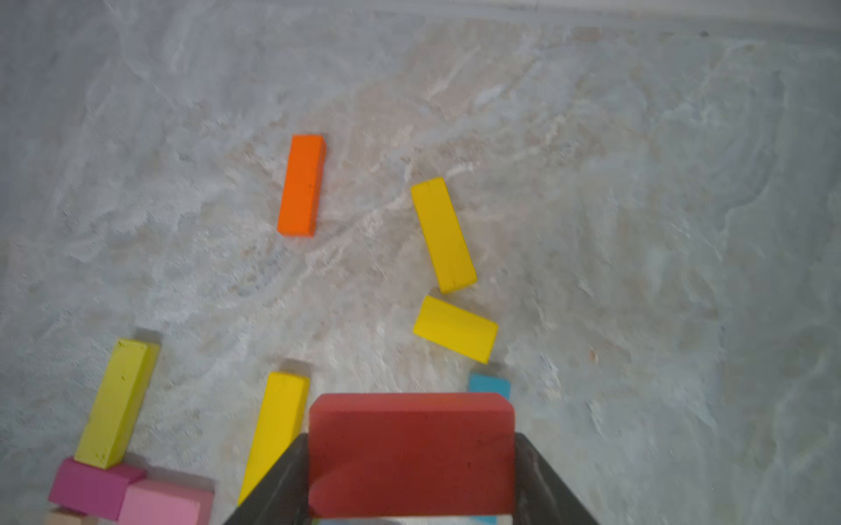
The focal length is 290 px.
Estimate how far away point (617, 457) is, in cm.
22.0
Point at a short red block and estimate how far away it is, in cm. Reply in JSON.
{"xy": [89, 489], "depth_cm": 22.7}
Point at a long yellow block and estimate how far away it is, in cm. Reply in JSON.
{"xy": [112, 418], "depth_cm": 23.6}
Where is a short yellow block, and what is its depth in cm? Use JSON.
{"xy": [451, 327], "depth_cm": 23.4}
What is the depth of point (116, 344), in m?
0.249
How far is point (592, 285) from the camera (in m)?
0.250
